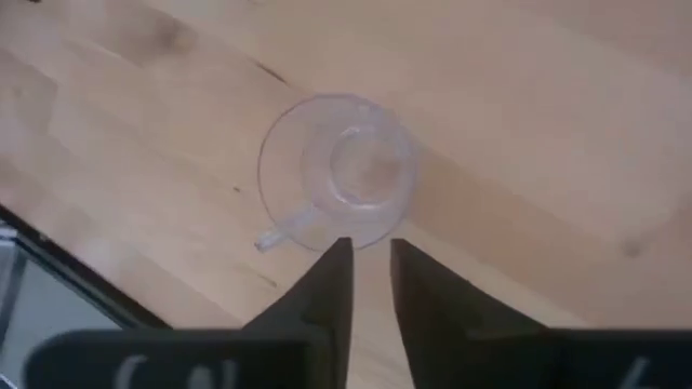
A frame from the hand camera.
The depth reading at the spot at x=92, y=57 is 0.274 m.
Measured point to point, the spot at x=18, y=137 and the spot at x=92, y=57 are 0.112 m apart.
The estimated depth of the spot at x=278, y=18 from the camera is 0.226 m.
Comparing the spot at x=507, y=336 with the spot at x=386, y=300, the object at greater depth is the spot at x=386, y=300.
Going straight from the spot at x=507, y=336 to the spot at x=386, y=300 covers 0.188 m.
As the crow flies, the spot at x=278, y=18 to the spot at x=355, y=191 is 0.122 m.
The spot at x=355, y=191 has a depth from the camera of 0.226 m.
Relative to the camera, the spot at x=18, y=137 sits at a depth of 0.309 m.
